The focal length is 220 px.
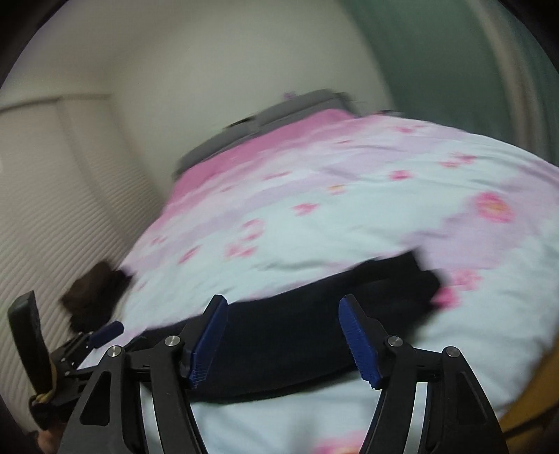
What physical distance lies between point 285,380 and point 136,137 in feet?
9.36

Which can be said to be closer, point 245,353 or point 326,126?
point 245,353

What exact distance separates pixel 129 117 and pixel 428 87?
10.290 feet

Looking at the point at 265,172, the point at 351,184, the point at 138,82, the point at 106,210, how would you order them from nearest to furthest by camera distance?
the point at 351,184 → the point at 265,172 → the point at 106,210 → the point at 138,82

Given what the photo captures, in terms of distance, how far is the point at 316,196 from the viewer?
52.5 cm

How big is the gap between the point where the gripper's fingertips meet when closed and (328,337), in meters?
0.14

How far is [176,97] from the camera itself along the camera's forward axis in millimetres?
1806

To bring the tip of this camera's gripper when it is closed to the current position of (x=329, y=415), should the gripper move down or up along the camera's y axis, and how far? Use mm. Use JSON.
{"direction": "down", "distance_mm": 136}

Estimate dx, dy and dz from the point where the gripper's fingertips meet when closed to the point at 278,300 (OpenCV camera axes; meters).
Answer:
(-0.007, 0.051, 0.181)

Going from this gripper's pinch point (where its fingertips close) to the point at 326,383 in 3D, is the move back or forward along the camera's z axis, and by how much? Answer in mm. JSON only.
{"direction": "forward", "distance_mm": 68}

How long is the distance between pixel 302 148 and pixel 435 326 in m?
0.96

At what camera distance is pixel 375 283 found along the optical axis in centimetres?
24.3

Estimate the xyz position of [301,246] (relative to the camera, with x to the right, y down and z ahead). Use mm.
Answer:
(36, 11, 413)

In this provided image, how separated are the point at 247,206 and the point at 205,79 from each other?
2.11 metres

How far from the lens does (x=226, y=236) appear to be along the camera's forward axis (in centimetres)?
56.1

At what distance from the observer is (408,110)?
156.2cm

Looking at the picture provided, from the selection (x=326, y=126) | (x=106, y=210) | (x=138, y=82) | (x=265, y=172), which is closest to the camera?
(x=265, y=172)

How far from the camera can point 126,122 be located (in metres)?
1.82

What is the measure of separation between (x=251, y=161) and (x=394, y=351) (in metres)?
1.36

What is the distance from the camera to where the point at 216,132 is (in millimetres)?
2059

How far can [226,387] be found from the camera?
0.23 m

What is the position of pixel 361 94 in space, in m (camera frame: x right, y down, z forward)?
(0.875, -1.628, 1.875)

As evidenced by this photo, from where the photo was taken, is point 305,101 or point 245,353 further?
point 305,101

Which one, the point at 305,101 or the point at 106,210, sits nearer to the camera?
the point at 106,210

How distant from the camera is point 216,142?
6.188ft

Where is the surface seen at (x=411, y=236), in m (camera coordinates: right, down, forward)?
(0.219, -0.006, 0.320)

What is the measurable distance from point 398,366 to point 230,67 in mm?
2582
